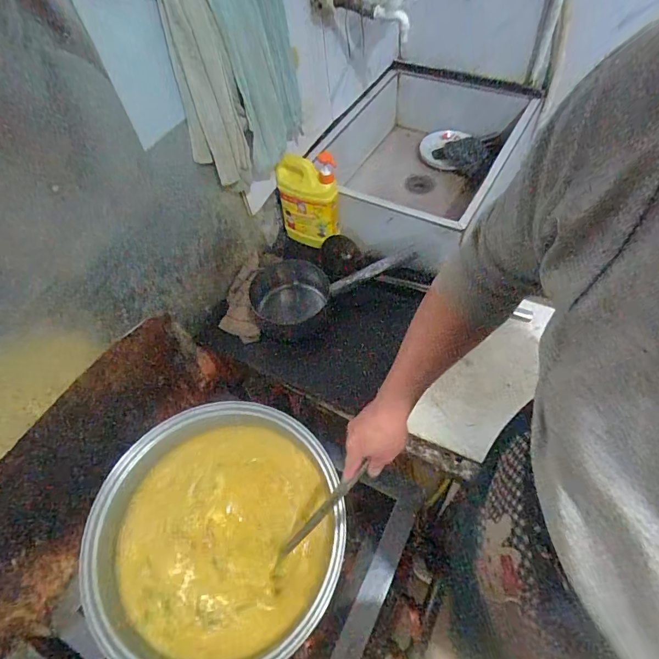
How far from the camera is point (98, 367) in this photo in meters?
0.799

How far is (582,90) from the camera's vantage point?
1161mm

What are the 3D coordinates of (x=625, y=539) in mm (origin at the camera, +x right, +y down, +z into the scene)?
(176, 125, 257)

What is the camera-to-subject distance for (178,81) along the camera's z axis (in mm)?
736

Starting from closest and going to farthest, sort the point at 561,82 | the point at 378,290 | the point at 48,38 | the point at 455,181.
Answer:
the point at 48,38 < the point at 378,290 < the point at 561,82 < the point at 455,181

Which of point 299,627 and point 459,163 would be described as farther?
point 459,163

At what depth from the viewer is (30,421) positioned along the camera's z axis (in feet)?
2.283

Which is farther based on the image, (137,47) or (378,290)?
(378,290)

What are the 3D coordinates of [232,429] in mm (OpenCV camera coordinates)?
(-206, 213, 917)

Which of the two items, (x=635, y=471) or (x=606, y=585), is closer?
(x=635, y=471)

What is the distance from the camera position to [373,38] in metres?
1.245

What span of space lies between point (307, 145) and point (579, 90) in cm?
74.8

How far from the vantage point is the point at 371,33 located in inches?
48.25

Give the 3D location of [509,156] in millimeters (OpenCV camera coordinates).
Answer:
(488, -469, 1170)

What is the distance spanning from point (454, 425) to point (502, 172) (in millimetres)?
672

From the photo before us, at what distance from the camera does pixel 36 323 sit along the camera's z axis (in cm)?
65.8

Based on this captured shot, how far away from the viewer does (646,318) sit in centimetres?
22.2

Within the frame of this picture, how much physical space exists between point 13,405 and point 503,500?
703mm

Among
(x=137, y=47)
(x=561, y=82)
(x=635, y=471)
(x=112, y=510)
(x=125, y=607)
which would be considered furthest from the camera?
(x=561, y=82)

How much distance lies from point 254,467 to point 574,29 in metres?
1.333

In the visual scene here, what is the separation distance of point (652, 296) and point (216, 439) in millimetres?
834

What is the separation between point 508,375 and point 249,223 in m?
0.685

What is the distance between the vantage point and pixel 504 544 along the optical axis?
0.390m
